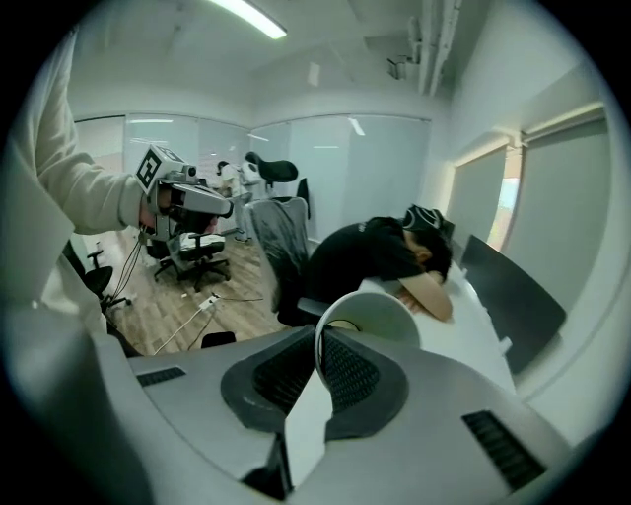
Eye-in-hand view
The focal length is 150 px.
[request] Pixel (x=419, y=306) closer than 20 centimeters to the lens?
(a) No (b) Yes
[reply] a
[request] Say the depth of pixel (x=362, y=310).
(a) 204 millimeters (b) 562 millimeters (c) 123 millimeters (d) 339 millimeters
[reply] c
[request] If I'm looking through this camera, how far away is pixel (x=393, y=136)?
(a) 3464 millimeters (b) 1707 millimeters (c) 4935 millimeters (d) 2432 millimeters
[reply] b
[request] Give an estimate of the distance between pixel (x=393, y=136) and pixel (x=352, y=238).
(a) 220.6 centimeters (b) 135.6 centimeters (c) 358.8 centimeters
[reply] a
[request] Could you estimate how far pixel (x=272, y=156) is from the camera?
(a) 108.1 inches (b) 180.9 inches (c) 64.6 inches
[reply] a
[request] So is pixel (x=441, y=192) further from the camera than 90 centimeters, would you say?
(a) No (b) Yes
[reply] b
